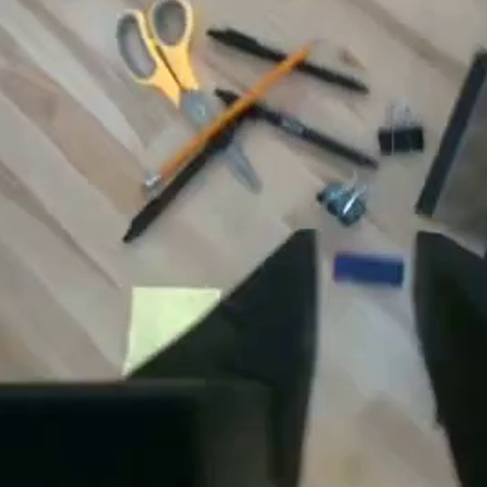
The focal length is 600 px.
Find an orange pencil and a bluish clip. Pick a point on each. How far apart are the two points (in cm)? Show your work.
Orange pencil: at (227, 112), depth ≈ 46.5 cm
Bluish clip: at (343, 204), depth ≈ 44.1 cm
Difference in the image plane ≈ 11.3 cm
Depth difference = 46.5 - 44.1 = 2.4 cm
Distance = √(difference in the image plane² + depth difference²) = √(11.3² + 2.4²) = 11.6 cm
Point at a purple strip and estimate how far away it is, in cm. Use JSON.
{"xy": [368, 270], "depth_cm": 43.3}
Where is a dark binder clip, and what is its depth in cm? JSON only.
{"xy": [400, 130], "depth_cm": 43.8}
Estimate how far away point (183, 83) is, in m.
0.49
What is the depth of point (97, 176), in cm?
50.0
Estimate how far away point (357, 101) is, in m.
0.46
